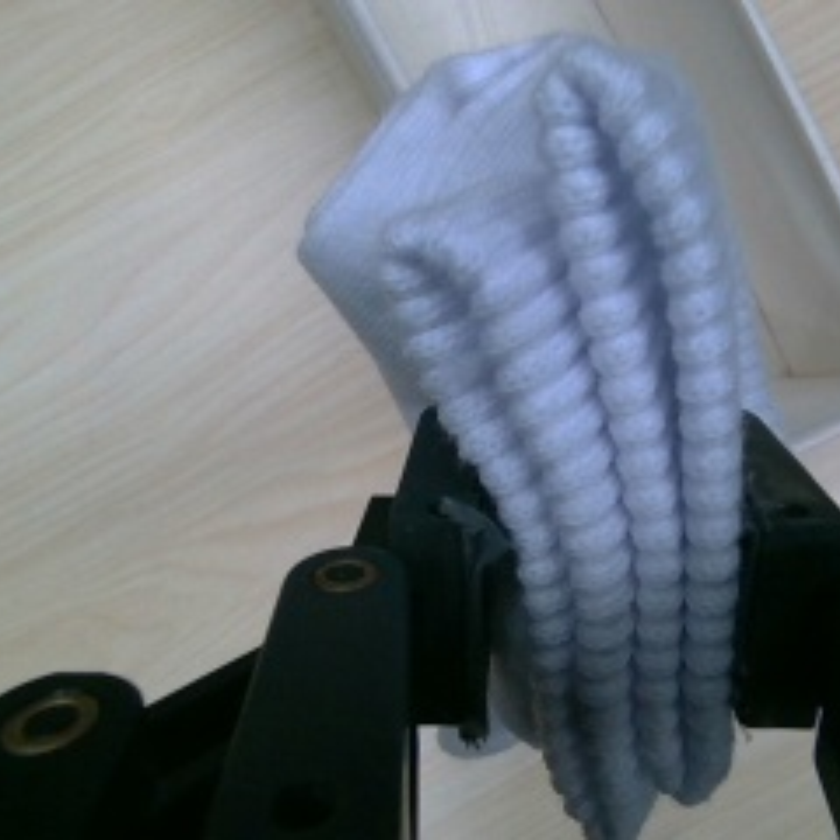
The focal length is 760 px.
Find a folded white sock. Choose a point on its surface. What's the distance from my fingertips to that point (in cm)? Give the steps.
Where the fingertips would meet: at (583, 470), depth ≈ 11.4 cm
Folded white sock: at (561, 351), depth ≈ 8.2 cm
Forward = object depth − fingertip depth = 8.2 − 11.4 = -3.2 cm
Right of the fingertips ≈ -0.5 cm
Down from the fingertips ≈ -1.5 cm
Straight-line distance = √(forward² + right² + down²) = √((-3.2)² + (-0.5)² + (-1.5)²) = 3.6 cm
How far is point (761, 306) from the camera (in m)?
0.312
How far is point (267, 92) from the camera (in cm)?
31.6
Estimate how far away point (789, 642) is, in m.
0.081
